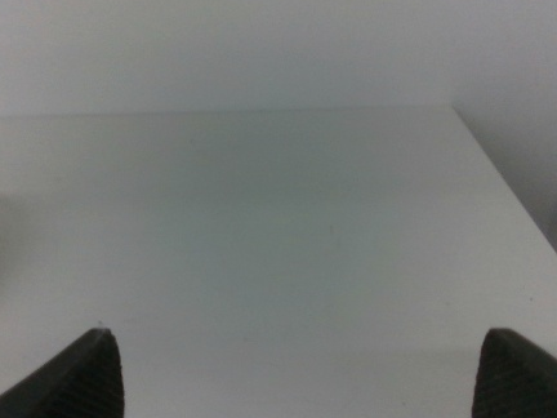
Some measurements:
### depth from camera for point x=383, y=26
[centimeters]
59.1 centimeters

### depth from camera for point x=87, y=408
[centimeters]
9.8 centimeters

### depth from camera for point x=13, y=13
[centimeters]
56.3 centimeters

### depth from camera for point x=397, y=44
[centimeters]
60.1 centimeters

